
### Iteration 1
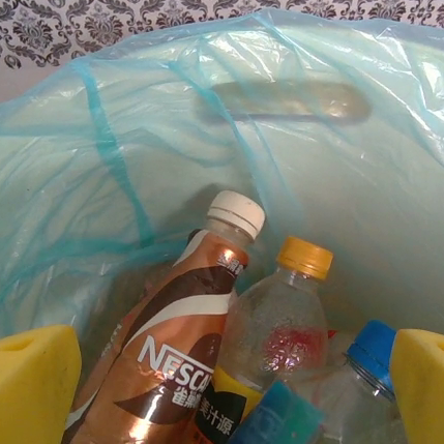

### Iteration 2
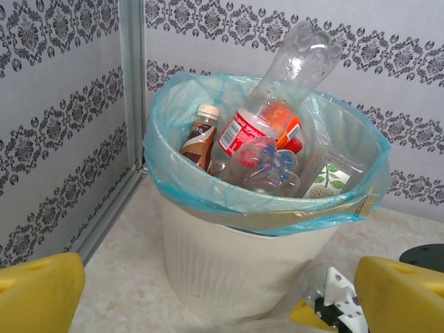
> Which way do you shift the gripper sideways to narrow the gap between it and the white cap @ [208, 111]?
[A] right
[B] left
B
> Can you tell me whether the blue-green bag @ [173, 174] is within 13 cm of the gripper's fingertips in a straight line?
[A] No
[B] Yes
A
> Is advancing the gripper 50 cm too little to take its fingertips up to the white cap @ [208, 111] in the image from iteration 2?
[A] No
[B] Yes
A
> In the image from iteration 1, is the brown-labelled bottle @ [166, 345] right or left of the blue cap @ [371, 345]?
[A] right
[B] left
B
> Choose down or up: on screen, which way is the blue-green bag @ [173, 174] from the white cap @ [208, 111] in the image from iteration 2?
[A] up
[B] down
B
